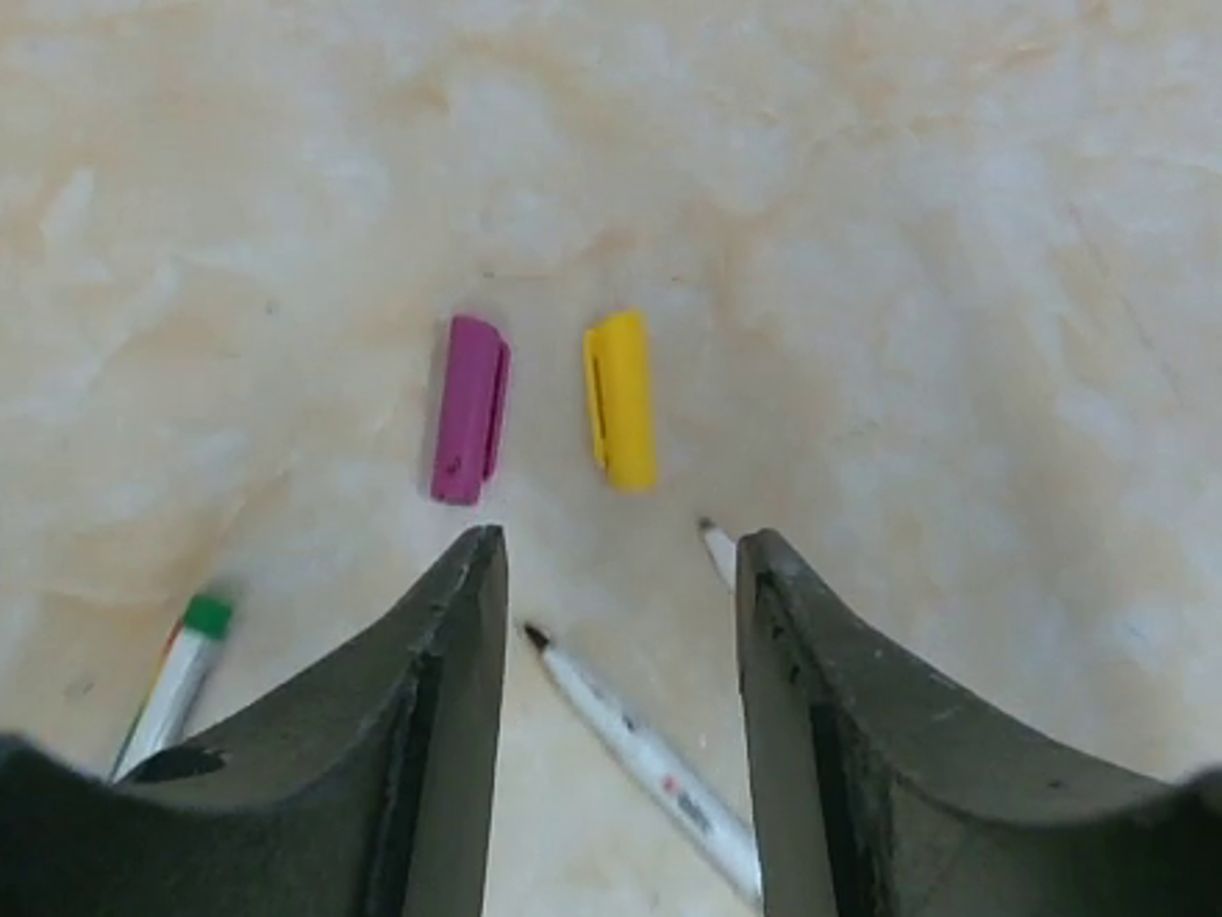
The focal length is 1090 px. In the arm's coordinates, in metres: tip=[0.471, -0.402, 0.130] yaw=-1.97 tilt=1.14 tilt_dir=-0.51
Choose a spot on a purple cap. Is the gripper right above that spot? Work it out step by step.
Purple cap: pixel (473, 404)
Going straight down, the gripper lands at: (519, 615)
Offset right in the image ≈ -0.014 m
Offset up in the image ≈ 0.045 m
Image right, in the arm's axes = (cos(yaw), sin(yaw)) = (cos(-1.97), sin(-1.97)) = (-0.389, -0.921)
Image up, in the arm's axes = (-sin(yaw), cos(yaw)) = (0.921, -0.389)
Move = offset right * image right + offset up * image up = -0.014 * (-0.389, -0.921) + 0.045 * (0.921, -0.389) = (0.047, -0.005) m
Target = tip + move = (0.471, -0.402) + (0.047, -0.005) = (0.518, -0.407) m
Length of the move = sqrt(0.047^2 + (-0.005)^2) = 0.047 m
Lined up (within 0.02 m)? 0.047 >= 0.02, so no
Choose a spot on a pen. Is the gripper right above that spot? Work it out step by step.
Pen: pixel (706, 821)
Going straight down, the gripper lands at: (519, 615)
Offset right in the image ≈ 0.042 m
Offset up in the image ≈ -0.044 m
Image right, in the arm's axes = (cos(yaw), sin(yaw)) = (cos(-1.97), sin(-1.97)) = (-0.389, -0.921)
Image up, in the arm's axes = (-sin(yaw), cos(yaw)) = (0.921, -0.389)
Move = offset right * image right + offset up * image up = 0.042 * (-0.389, -0.921) + (-0.044) * (0.921, -0.389) = (-0.057, -0.022) m
Target = tip + move = (0.471, -0.402) + (-0.057, -0.022) = (0.414, -0.424) m
Length of the move = sqrt((-0.057)^2 + (-0.022)^2) = 0.061 m
Lined up (within 0.02 m)? 0.061 >= 0.02, so no
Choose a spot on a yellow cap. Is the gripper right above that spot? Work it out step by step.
Yellow cap: pixel (615, 354)
Going straight down, the gripper lands at: (519, 615)
Offset right in the image ≈ 0.018 m
Offset up in the image ≈ 0.060 m
Image right, in the arm's axes = (cos(yaw), sin(yaw)) = (cos(-1.97), sin(-1.97)) = (-0.389, -0.921)
Image up, in the arm's axes = (-sin(yaw), cos(yaw)) = (0.921, -0.389)
Move = offset right * image right + offset up * image up = 0.018 * (-0.389, -0.921) + 0.060 * (0.921, -0.389) = (0.048, -0.040) m
Target = tip + move = (0.471, -0.402) + (0.048, -0.040) = (0.519, -0.442) m
Length of the move = sqrt(0.048^2 + (-0.040)^2) = 0.062 m
Lined up (within 0.02 m)? 0.062 >= 0.02, so no
